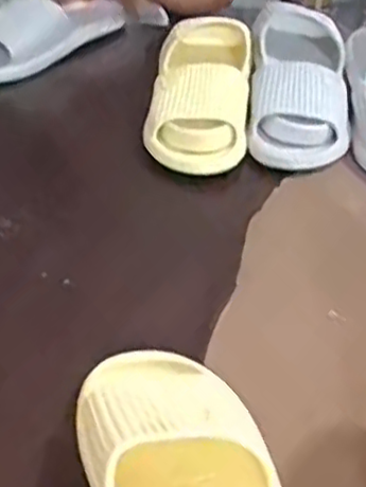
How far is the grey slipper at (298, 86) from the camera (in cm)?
82.2
